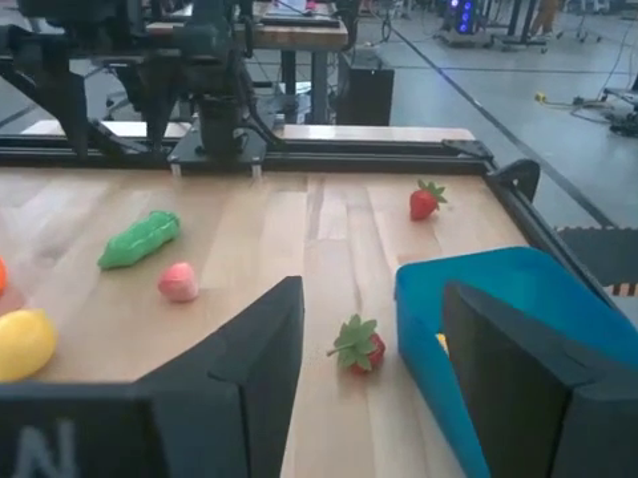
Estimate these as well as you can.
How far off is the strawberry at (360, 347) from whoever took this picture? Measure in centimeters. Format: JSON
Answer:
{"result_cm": 30.7}
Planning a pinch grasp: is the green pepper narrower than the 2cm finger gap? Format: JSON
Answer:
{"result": false}
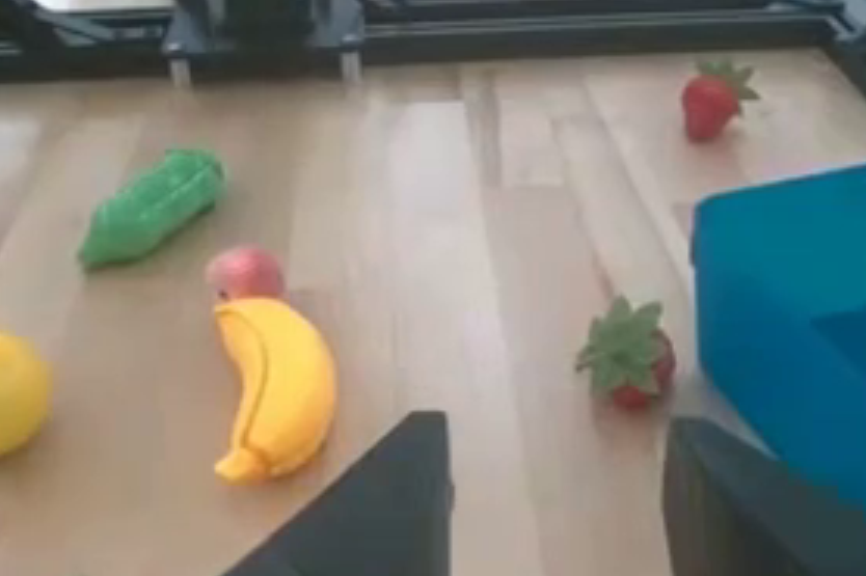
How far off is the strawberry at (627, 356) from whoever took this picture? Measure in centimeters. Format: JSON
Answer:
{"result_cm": 38.3}
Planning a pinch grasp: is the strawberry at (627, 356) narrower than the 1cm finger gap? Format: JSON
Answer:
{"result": false}
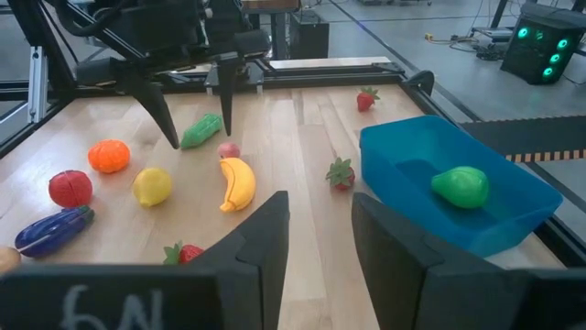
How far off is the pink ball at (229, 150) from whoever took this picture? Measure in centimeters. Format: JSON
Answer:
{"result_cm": 43.0}
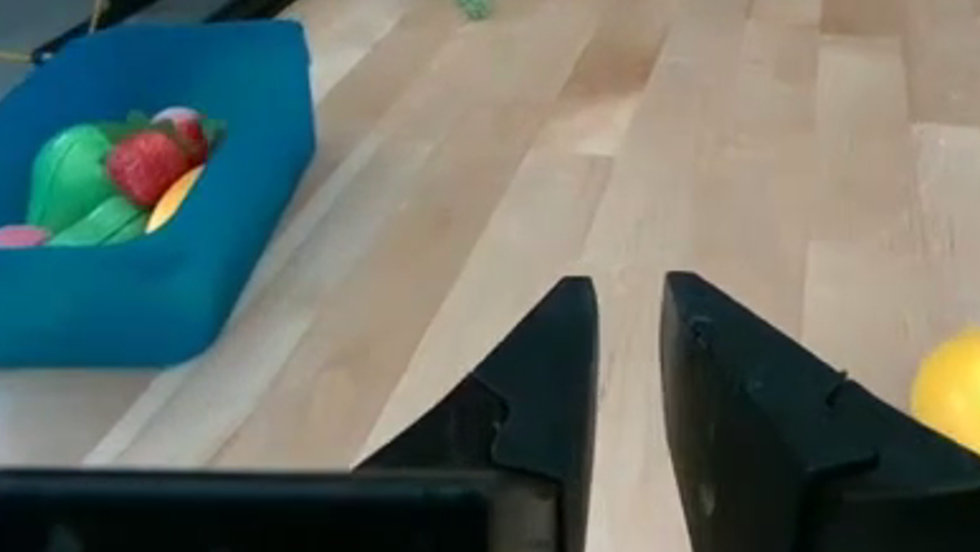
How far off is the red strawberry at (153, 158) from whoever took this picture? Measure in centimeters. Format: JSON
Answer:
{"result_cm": 35.7}
